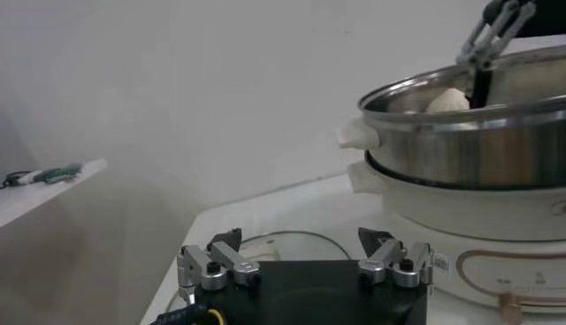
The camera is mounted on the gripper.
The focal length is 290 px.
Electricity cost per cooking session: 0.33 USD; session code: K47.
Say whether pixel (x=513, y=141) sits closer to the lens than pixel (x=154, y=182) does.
Yes
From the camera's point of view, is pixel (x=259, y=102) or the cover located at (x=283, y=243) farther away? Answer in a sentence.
Pixel (x=259, y=102) lies farther out.
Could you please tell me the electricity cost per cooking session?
The electricity cost per cooking session is 0.33 USD.
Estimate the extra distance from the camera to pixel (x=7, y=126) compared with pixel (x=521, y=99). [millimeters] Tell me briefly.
About 236 mm further away.
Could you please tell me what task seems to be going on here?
A robot arm seems to be placing or picking up a pale, rounded item in a metal pot.
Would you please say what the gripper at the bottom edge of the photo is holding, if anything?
The gripper at the bottom edge is open and does not appear to be holding anything.
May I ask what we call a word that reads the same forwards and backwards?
A palindrome
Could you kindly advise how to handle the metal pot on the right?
Use its side handles; it may be hot.
